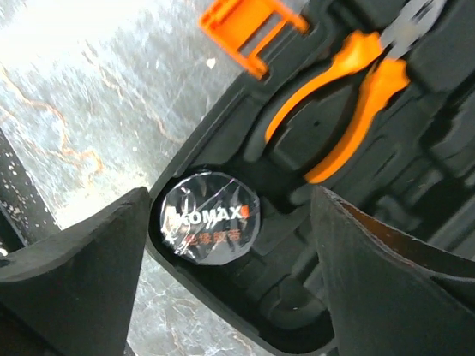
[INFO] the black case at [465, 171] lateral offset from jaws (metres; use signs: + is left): -0.135
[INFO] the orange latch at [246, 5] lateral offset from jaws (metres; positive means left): -0.008
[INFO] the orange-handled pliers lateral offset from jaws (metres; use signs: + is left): -0.065
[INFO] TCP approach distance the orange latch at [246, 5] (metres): 0.106
